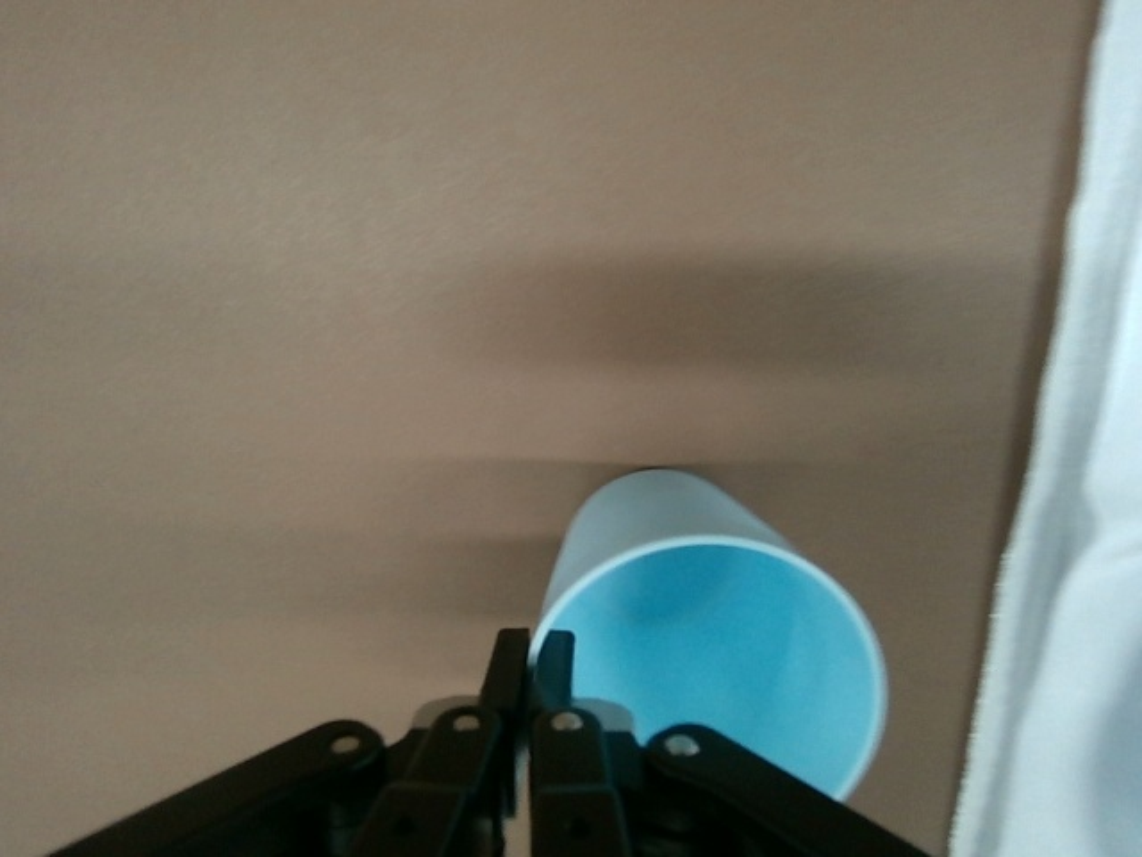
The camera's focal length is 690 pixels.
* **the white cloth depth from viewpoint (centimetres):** 23.6
